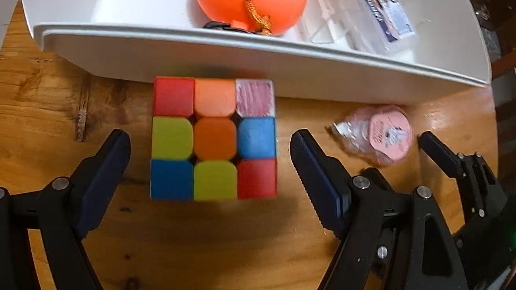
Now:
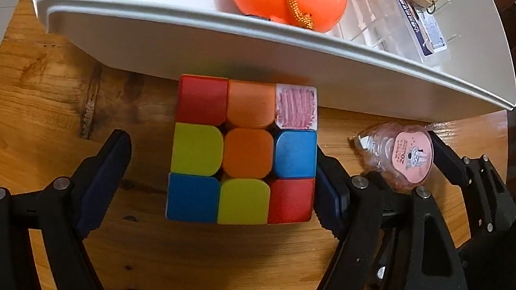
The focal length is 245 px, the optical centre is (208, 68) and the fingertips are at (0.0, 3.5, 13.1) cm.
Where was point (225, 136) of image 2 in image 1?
[195, 126]
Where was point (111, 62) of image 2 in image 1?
[98, 72]
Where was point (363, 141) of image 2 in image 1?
[339, 127]
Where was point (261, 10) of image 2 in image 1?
[224, 16]
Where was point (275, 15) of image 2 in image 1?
[236, 20]
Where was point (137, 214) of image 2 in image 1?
[131, 206]
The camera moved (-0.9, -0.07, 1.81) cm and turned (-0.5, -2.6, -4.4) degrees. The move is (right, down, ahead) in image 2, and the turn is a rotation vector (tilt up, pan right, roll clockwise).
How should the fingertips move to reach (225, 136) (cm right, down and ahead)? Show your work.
In image 1: (195, 126)
Lens distortion: too large to triangulate
Depth by eye ≈ 8.2 cm
Right of the camera = (x - centre x) × depth / focal length = (225 - 208) × 8.2 / 245 = 0.6 cm
Down from the camera = (y - centre y) × depth / focal length = (136 - 68) × 8.2 / 245 = 2.3 cm
Offset = (right, down, depth) - fingertips = (0.6, 2.3, 8.2) - (0.0, 3.5, 13.1) = (0.6, -1.2, -4.9) cm
Would closing now pinch that exact spot? no
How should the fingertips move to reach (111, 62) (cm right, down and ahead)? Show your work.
In image 1: (98, 72)
Lens distortion: small
With the camera's turn undone = (98, 72) rotated by (0.5, 2.6, 4.4) degrees = (111, 62)
Parallax in x = 111 - 111 = 0 px, too small to triangulate
Depth by eye ≈ 12.2 cm
Right of the camera ≈ -5.1 cm
Down from the camera ≈ -0.3 cm
Offset = (right, down, depth) - fingertips = (-5.1, -0.3, 12.2) - (0.0, 3.5, 13.1) = (-5.1, -3.8, -0.9) cm
Would closing now pinch that exact spot? no
